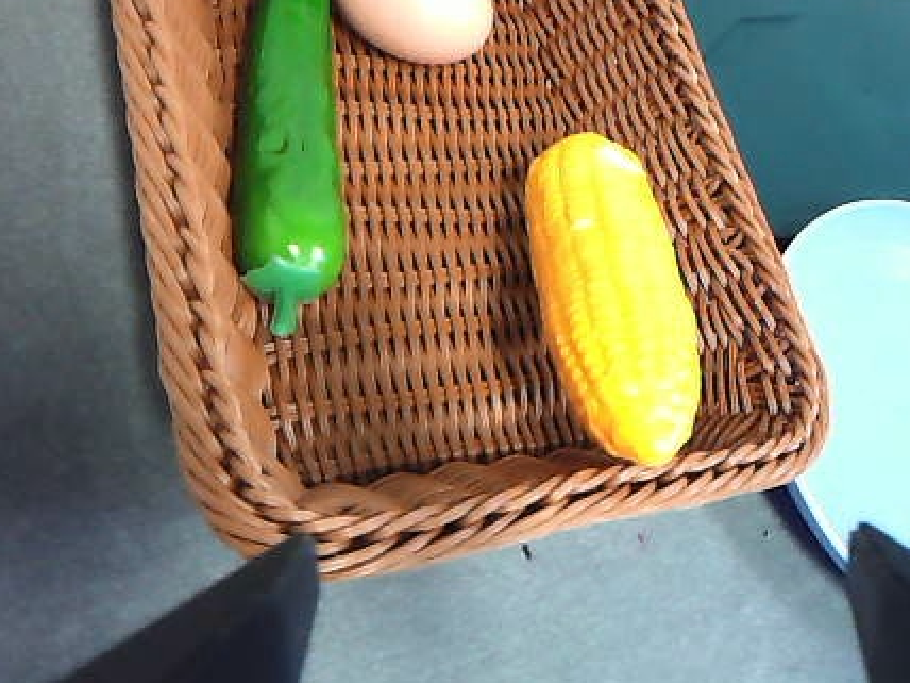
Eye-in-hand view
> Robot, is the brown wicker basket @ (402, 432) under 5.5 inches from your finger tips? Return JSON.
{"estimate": false}
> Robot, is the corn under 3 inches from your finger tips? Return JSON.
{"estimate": false}
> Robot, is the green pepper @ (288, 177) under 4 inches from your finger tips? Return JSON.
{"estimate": false}
